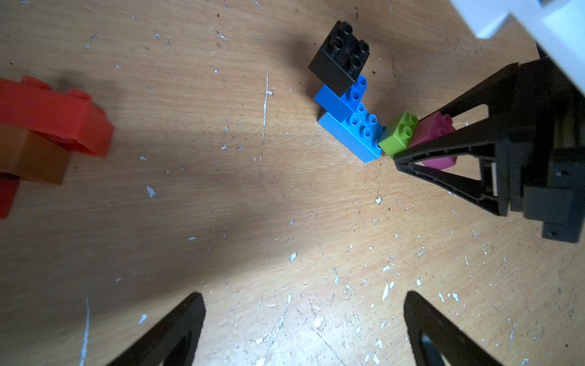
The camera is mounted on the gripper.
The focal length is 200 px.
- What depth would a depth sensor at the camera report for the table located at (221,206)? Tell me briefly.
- Around 148 millimeters.
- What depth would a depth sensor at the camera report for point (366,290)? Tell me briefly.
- Around 187 millimeters.
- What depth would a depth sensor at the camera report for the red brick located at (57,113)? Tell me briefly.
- Around 97 millimeters.
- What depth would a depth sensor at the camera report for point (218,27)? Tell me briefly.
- Around 167 millimeters.
